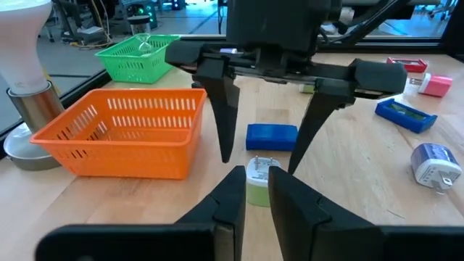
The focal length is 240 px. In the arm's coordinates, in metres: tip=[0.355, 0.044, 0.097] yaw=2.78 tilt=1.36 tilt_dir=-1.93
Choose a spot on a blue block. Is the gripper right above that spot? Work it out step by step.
Blue block: at (270, 137)
Spot straight below the gripper: below the picture
Gap right in the picture ~ 0.028 m
Gap up in the picture ~ 0.149 m
Picture right, in the arm's axes = (cos(yaw), sin(yaw)) = (cos(2.78), sin(2.78)) = (-0.935, 0.354)
Picture up, in the arm's axes = (-sin(yaw), cos(yaw)) = (-0.354, -0.935)
Move = gap right * picture right + gap up * picture up = 0.028 * (-0.935, 0.354) + 0.149 * (-0.354, -0.935) = (-0.079, -0.129) m
Goal = tip + move = (0.355, 0.044) + (-0.079, -0.129) = (0.276, -0.085) m
Distance to move = sqrt((-0.079)**2 + (-0.129)**2) = 0.151 m
Lined up (within 0.02 m)? 0.151 >= 0.02, so no
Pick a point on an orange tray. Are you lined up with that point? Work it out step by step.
Orange tray: at (125, 134)
Spot straight below the gripper: below the picture
Gap right in the picture ~ -0.159 m
Gap up in the picture ~ 0.180 m
Picture right, in the arm's axes = (cos(yaw), sin(yaw)) = (cos(2.78), sin(2.78)) = (-0.935, 0.354)
Picture up, in the arm's axes = (-sin(yaw), cos(yaw)) = (-0.354, -0.935)
Move = gap right * picture right + gap up * picture up = -0.159 * (-0.935, 0.354) + 0.180 * (-0.354, -0.935) = (0.085, -0.225) m
Goal = tip + move = (0.355, 0.044) + (0.085, -0.225) = (0.440, -0.181) m
Distance to move = sqrt(0.085**2 + (-0.225)**2) = 0.241 m
Lined up (within 0.02 m)? 0.241 >= 0.02, so no
